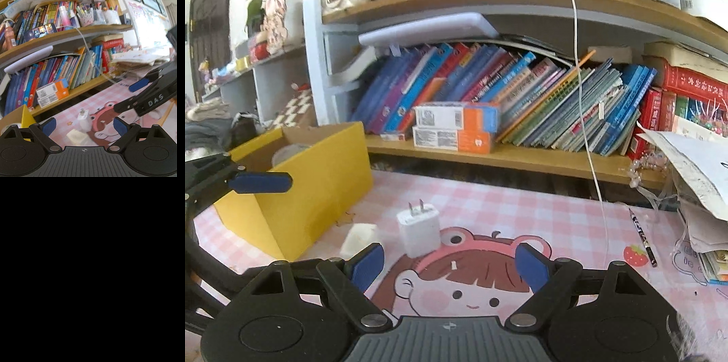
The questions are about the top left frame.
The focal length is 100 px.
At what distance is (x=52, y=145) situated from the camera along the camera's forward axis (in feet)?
0.195

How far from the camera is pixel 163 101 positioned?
9.8 centimetres

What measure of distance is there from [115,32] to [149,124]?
2.228 feet

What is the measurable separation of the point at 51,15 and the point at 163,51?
157.2 cm

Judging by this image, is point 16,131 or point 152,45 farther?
point 152,45

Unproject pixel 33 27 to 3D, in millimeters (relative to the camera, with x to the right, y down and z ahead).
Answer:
(-266, -307, 381)

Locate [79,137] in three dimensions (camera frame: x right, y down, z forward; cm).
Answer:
(-2.0, 11.4, 21.7)

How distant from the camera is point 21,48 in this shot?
12.96 inches

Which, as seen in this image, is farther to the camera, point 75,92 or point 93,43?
point 93,43

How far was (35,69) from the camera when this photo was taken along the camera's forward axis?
430 millimetres

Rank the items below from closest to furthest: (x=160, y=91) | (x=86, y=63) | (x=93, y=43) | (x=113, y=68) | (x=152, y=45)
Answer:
(x=160, y=91) < (x=86, y=63) < (x=113, y=68) < (x=93, y=43) < (x=152, y=45)

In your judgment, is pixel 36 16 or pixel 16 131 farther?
pixel 36 16

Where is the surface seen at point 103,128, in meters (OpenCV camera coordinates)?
(0.045, 0.114, 0.277)

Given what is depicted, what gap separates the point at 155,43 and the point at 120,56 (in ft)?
4.446

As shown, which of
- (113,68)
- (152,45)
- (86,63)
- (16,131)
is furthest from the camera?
(152,45)

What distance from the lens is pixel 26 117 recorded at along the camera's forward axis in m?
0.240

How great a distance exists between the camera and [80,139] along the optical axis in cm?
21.1

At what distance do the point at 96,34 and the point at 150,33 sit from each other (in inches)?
51.64

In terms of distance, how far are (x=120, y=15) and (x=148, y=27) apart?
1.111 m

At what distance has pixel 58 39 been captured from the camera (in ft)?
1.583

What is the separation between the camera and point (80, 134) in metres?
0.224

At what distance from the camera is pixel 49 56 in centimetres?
46.4

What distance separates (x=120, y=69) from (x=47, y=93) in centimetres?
43.9
